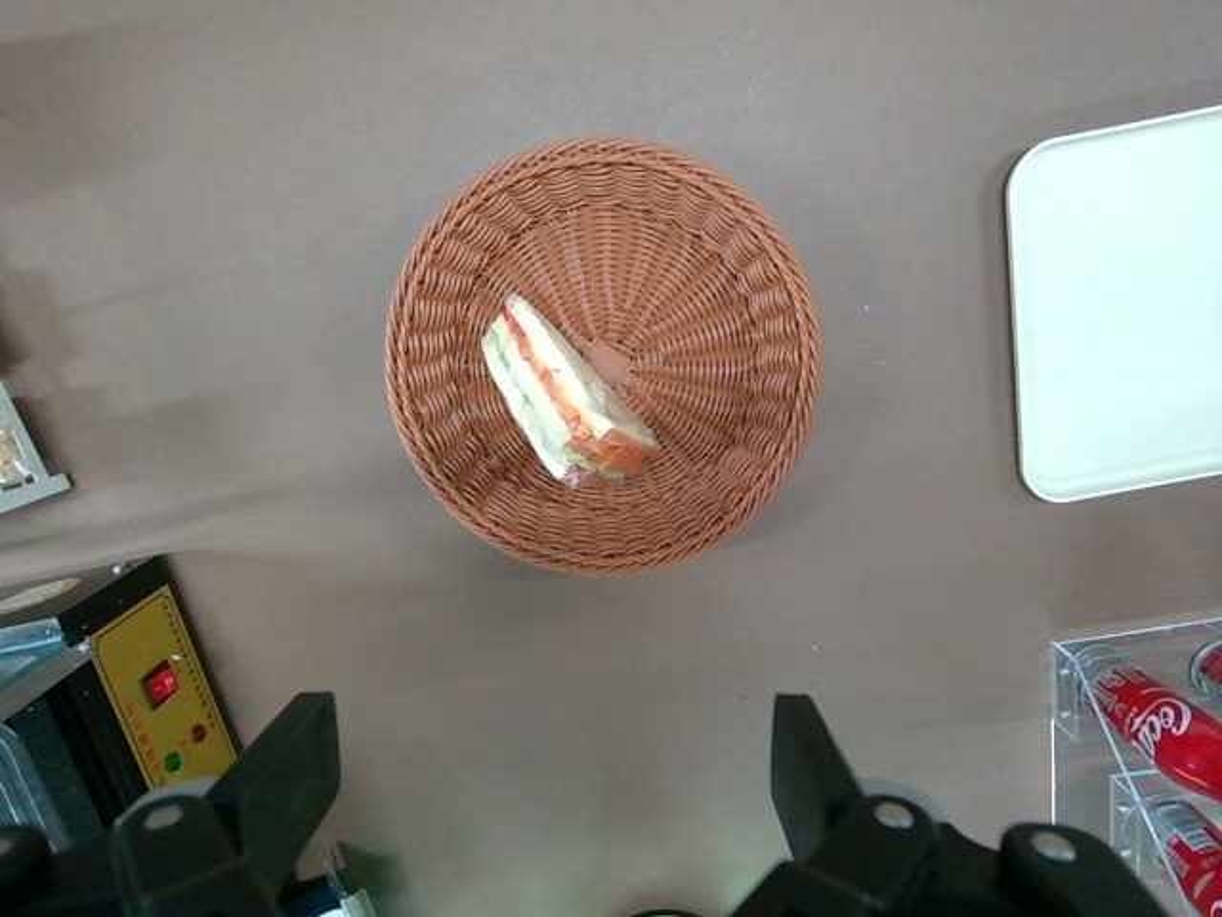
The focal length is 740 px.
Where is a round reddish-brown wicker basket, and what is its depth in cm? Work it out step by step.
Position in the image: (461, 251)
Endpoints: (591, 139), (613, 572)
Span in pixels = √((613 − 591)² + (572 − 139)²) = 434 px
Real span ≈ 28.8 cm
Distance = focal length × real span ÷ span in pixels = 740 × 28.8 ÷ 434 = 49.1 cm
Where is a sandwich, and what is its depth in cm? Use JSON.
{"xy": [564, 396], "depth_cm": 45.1}
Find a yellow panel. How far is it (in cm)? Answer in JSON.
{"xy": [159, 694], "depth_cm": 54.9}
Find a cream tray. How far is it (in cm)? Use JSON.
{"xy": [1127, 308], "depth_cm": 54.1}
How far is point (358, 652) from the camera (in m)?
0.611
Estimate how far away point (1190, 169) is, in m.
0.517
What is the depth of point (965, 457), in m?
0.570
